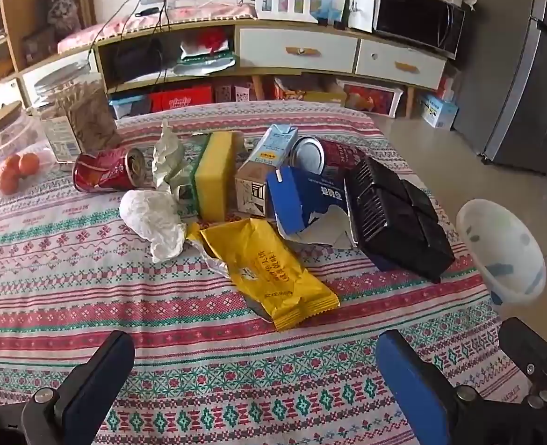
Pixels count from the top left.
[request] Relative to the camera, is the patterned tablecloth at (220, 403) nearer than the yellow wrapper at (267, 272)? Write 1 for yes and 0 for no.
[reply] 1
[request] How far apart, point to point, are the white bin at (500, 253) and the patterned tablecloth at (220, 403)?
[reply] about 51.3 centimeters
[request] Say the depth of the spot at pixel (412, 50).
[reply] about 100.1 centimeters
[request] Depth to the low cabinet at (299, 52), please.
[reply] about 99.2 centimeters
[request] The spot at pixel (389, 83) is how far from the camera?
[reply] about 117.1 centimeters
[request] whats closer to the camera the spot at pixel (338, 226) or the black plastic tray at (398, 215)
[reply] the black plastic tray at (398, 215)
